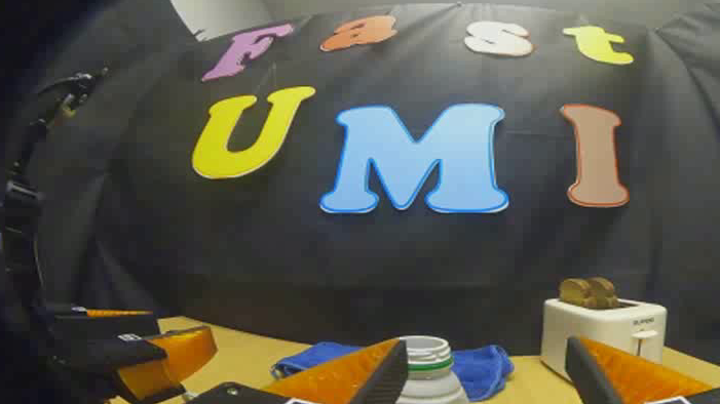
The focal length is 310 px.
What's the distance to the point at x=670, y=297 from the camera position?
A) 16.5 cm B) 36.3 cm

B) 36.3 cm

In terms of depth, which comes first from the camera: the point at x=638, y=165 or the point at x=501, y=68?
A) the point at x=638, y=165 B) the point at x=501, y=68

A) the point at x=638, y=165

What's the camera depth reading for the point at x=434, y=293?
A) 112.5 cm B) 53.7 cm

B) 53.7 cm

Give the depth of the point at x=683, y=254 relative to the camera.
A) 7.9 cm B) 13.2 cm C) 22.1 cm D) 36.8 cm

D) 36.8 cm

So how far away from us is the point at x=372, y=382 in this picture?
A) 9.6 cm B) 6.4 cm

A) 9.6 cm

